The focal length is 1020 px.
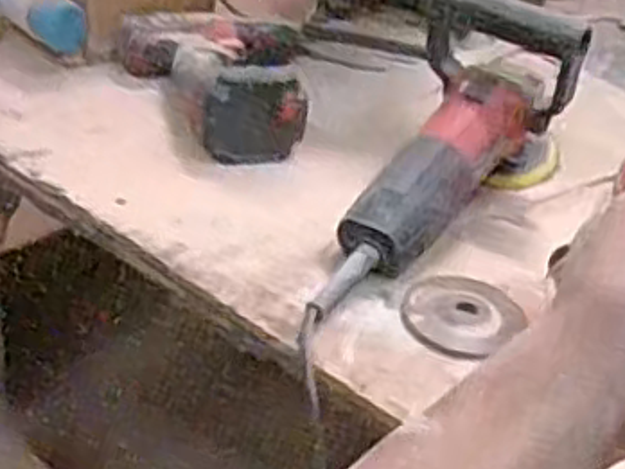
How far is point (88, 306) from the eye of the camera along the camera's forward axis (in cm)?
120.4

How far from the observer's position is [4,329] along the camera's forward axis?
121.7 cm

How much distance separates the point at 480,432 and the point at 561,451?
0.029 m

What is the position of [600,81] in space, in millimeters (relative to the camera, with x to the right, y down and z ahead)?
(281, -148, 1037)

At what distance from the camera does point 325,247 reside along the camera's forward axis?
77.2 cm

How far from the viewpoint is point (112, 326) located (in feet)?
3.966

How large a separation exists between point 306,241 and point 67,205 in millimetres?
187

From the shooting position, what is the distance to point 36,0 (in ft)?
3.082

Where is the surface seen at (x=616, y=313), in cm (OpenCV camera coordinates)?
(10.4, 2.8, 35.8)

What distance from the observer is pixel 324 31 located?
3.508 ft

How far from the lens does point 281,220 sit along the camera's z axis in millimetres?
795

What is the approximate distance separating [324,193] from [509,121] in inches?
6.07

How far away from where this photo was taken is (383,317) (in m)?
0.710

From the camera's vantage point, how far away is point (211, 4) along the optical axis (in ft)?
3.342

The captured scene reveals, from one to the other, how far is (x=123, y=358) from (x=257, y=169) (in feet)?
1.489

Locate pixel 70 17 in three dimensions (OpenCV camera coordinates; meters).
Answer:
(-0.217, -0.193, 0.923)
